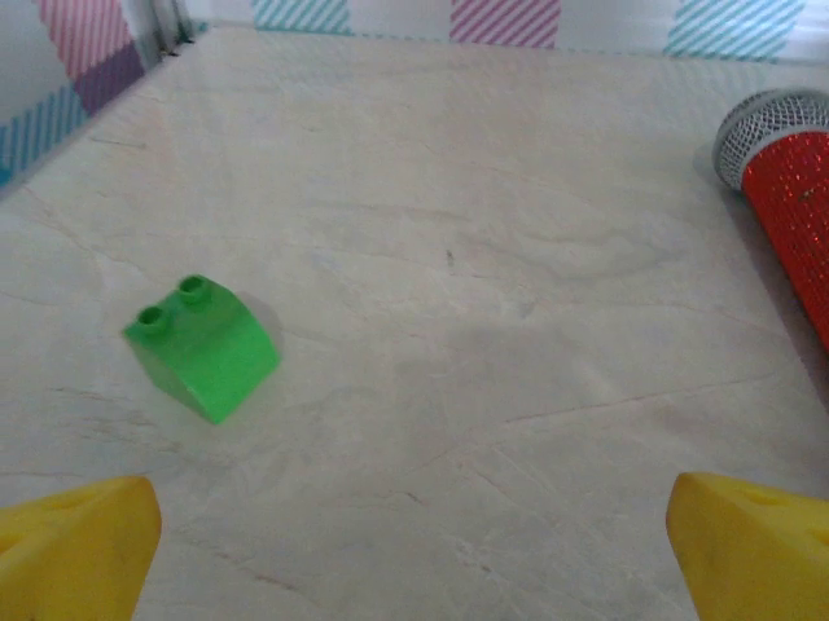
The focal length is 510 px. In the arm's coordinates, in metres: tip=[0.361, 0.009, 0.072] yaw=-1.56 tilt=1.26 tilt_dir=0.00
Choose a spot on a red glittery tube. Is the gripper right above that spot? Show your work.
Red glittery tube: pixel (786, 175)
Where the gripper would land: (403, 601)
Offset right in the image ≈ 0.156 m
Offset up in the image ≈ 0.145 m
Image right, in the arm's axes = (cos(yaw), sin(yaw)) = (cos(-1.56), sin(-1.56)) = (0.011, -1.000)
Image up, in the arm's axes = (-sin(yaw), cos(yaw)) = (1.000, 0.011)
Move = offset right × image right + offset up × image up = 0.156 × (0.011, -1.000) + 0.145 × (1.000, 0.011) = (0.147, -0.154) m
New position = tip + move = (0.361, 0.009) + (0.147, -0.154) = (0.508, -0.145) m
Distance to move = √(0.147² + (-0.154)²) = 0.213 m
Lined up (within 0.02 m)? 0.213 ≥ 0.02, so no
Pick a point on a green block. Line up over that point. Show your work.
Green block: pixel (200, 343)
Where the gripper would land: (403, 601)
Offset right in the image ≈ -0.065 m
Offset up in the image ≈ 0.067 m
Image right, in the arm's axes = (cos(yaw), sin(yaw)) = (cos(-1.56), sin(-1.56)) = (0.011, -1.000)
Image up, in the arm's axes = (-sin(yaw), cos(yaw)) = (1.000, 0.011)
Move = offset right × image right + offset up × image up = -0.065 × (0.011, -1.000) + 0.067 × (1.000, 0.011) = (0.066, 0.066) m
New position = tip + move = (0.361, 0.009) + (0.066, 0.066) = (0.427, 0.075) m
Distance to move = √(0.066² + 0.066²) = 0.093 m
Lined up before the move (within 0.02 m)? 0.093 ≥ 0.02, so no
